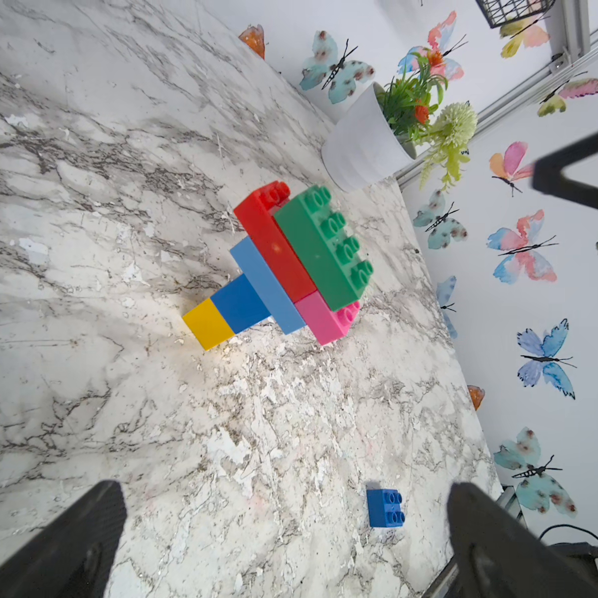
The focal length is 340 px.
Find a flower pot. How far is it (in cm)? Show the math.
Position in the image: (358, 145)
Edges: (322, 160), (389, 125)
Size in the image = sqrt((389 - 322)^2 + (160 - 125)^2) = 76 px
Real size ≈ 10.9 cm
Depth = focal length * real size / size in the image = 340 * 10.9 / 76 = 48.8 cm
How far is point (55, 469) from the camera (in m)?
0.17
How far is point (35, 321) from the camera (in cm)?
19.1
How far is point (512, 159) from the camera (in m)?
0.77
